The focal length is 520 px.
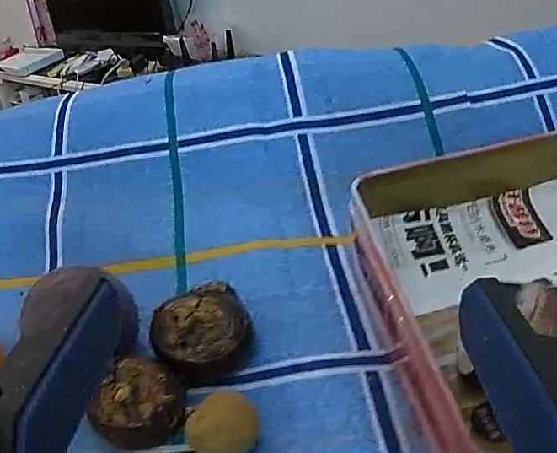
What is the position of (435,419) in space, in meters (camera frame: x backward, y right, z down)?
(-0.141, 0.045, 0.058)

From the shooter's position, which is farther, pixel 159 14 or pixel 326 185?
pixel 159 14

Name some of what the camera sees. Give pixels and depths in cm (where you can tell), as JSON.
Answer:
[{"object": "blue checked cloth", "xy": [198, 154], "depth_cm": 30.6}, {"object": "dull purple fruit", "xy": [55, 298]}, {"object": "tin", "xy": [501, 159], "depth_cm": 24.1}]

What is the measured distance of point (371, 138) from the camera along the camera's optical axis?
0.299 m

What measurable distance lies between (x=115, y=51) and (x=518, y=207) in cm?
181.7

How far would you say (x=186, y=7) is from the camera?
169.7 cm

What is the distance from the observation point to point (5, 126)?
326 mm

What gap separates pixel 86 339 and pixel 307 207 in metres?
0.204

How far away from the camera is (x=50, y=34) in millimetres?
2167

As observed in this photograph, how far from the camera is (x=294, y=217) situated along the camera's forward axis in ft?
0.937

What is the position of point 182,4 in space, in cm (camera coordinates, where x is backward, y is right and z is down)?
(-169.6, -34.6, -77.5)

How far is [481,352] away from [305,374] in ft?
0.363

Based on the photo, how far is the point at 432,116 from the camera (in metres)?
0.297

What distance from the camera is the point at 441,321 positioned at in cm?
21.2

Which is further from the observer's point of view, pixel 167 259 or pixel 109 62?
pixel 109 62

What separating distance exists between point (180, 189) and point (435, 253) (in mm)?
149

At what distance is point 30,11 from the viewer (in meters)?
2.180

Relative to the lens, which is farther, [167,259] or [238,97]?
[238,97]
